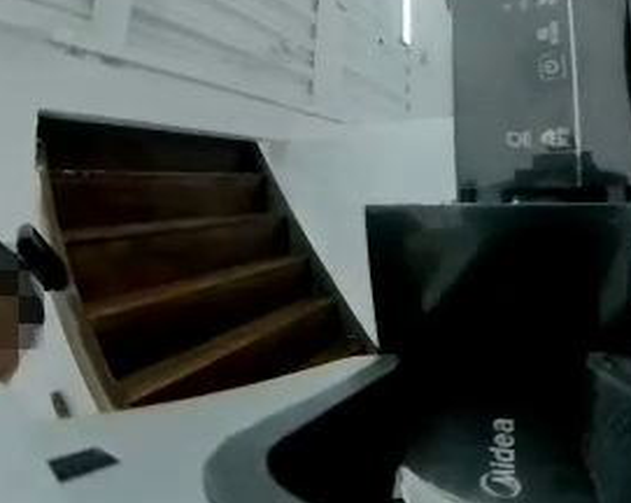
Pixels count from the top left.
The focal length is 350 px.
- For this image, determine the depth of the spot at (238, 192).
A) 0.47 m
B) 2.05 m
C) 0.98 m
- B)
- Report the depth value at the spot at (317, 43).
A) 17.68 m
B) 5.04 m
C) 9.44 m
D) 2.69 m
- D)
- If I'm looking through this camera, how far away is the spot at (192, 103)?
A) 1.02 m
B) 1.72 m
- B)
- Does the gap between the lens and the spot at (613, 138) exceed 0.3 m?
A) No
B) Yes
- A)
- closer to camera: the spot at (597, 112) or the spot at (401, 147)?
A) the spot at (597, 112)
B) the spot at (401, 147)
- A)
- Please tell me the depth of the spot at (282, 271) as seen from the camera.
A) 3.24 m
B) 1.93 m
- B)
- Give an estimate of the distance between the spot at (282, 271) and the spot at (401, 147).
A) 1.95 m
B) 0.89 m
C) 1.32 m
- B)
